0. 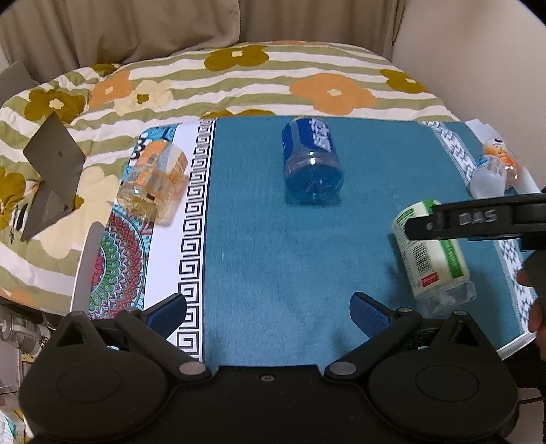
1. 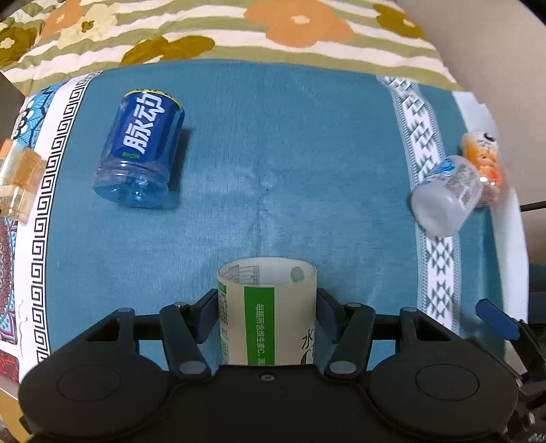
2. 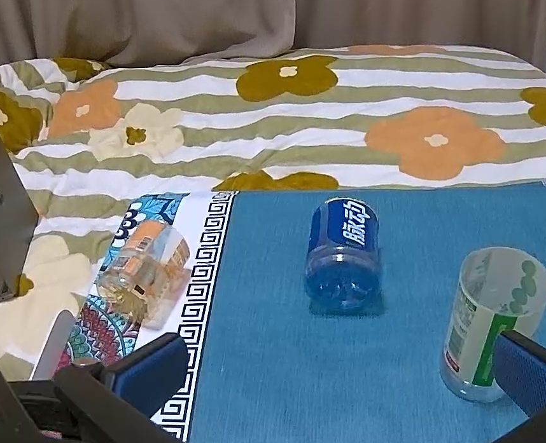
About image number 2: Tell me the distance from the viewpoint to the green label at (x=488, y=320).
26.4 cm.
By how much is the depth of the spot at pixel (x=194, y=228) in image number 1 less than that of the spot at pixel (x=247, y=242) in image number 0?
5.0 cm.
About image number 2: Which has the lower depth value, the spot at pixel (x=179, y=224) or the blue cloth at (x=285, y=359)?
The blue cloth at (x=285, y=359).
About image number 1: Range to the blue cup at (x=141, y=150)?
15.9 cm.
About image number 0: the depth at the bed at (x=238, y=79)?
77.4 cm.
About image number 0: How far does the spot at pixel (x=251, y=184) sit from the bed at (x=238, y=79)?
69.2 cm.
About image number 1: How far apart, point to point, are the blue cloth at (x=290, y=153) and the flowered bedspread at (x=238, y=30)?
49.7 cm.
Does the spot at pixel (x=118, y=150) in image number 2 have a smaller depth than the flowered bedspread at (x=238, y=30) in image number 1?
No.
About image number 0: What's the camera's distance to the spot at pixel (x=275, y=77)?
77.5 cm.
